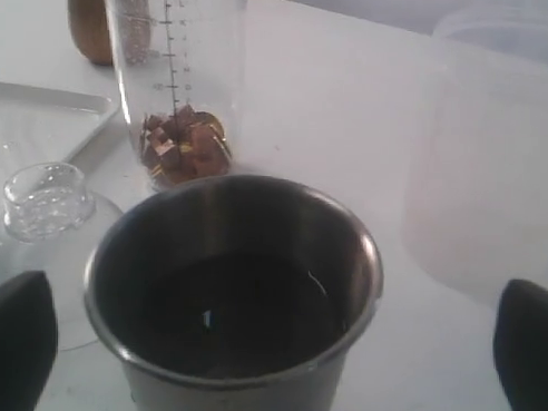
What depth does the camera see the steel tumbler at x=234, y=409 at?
14.9 cm.
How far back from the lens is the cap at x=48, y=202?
29.7 cm.
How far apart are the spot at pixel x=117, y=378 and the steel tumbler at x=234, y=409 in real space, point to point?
15.3 cm.
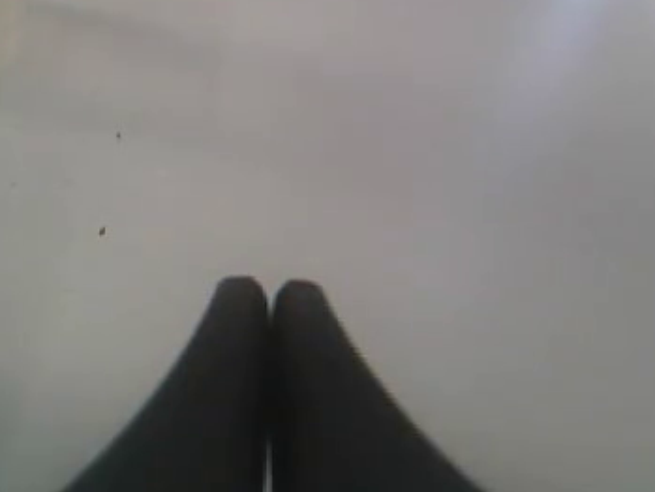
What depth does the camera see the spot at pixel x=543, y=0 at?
57.5 cm.
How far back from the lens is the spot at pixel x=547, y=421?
32.6 cm.
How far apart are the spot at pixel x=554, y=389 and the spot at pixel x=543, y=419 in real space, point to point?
1.5 cm.
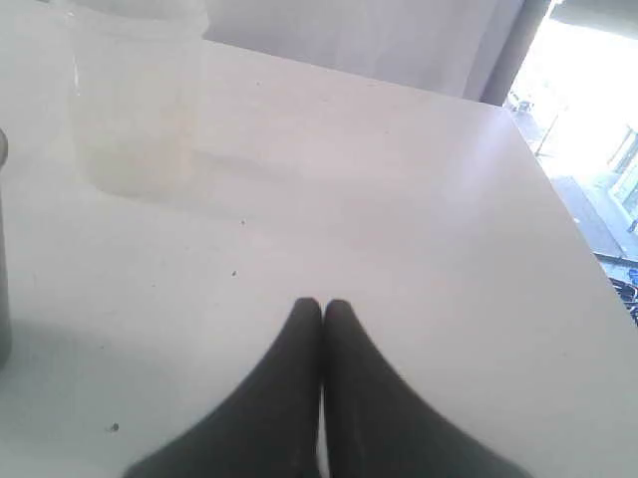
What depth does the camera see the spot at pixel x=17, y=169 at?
37.9 cm.
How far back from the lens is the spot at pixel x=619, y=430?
29.9 cm.
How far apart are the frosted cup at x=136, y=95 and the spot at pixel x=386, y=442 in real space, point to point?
31.5 cm.
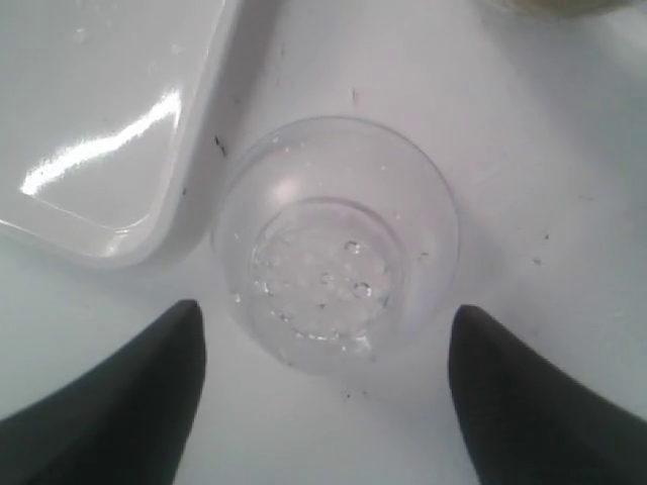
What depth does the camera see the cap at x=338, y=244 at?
18.0 cm.
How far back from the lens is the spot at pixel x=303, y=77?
17.7 cm.
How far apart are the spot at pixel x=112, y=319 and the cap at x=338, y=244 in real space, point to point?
9.6 cm.
